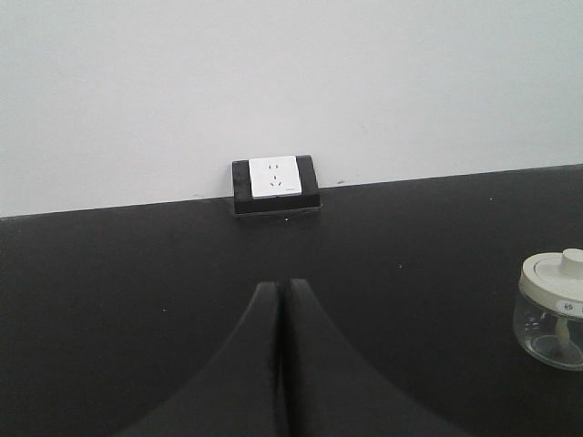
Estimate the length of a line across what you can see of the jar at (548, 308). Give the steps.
Physical size ≈ 9.6 cm
Opposite edges: (548, 253), (548, 363)
Size in pixels = 363 − 253 = 110 px
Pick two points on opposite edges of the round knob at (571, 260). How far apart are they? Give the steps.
Physical size ≈ 2.4 cm
Opposite edges: (571, 248), (571, 277)
Size in pixels = 277 − 248 = 29 px
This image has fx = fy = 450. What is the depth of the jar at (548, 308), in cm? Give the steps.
Depth = focal length × physical size / size in pixels = 450 × 9.6 / 110 = 39.3 cm
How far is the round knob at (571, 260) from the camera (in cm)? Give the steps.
Depth = focal length × physical size / size in pixels = 450 × 2.4 / 29 = 37.2 cm
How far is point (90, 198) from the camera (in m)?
0.806
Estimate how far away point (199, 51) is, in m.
0.733
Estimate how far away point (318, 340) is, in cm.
8.5
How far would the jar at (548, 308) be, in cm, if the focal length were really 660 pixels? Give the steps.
Depth = focal length × physical size / size in pixels = 660 × 9.6 / 110 = 57.6 cm
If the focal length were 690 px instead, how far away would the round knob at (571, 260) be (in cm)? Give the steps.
Depth = focal length × physical size / size in pixels = 690 × 2.4 / 29 = 57.1 cm
